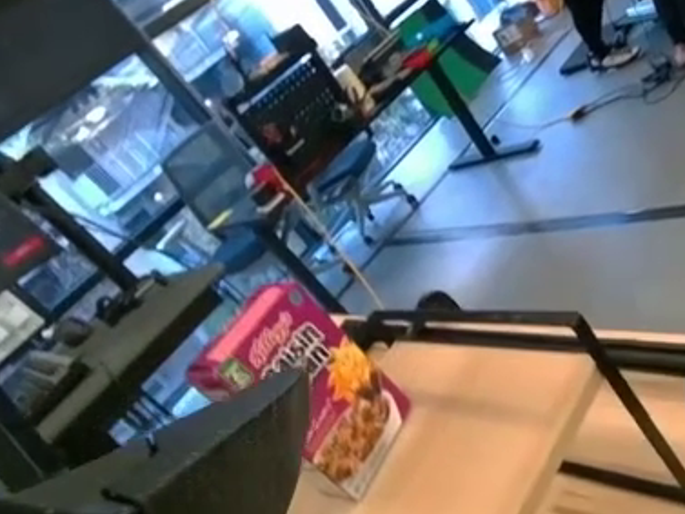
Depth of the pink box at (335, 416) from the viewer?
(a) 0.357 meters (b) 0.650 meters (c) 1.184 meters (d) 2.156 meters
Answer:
a
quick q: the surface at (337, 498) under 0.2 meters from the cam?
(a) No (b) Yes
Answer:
a
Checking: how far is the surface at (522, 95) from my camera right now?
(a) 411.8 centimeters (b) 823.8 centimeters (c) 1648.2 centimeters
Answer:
a
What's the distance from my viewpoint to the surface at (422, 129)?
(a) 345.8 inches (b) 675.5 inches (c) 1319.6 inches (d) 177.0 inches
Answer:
d
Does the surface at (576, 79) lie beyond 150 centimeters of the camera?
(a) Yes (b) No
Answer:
a
